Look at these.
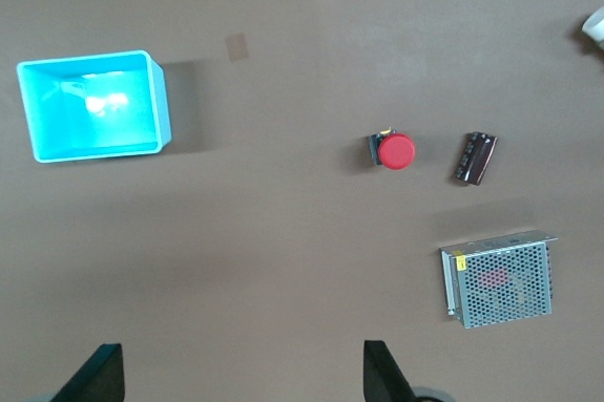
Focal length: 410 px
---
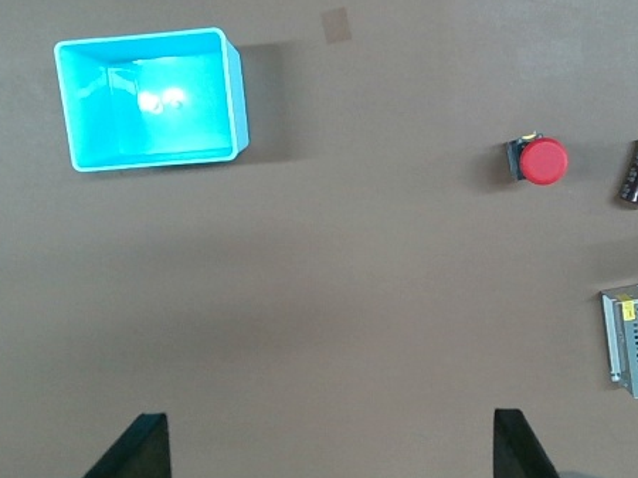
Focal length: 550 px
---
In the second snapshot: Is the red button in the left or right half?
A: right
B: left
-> A
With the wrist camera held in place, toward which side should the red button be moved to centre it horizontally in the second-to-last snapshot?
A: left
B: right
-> A
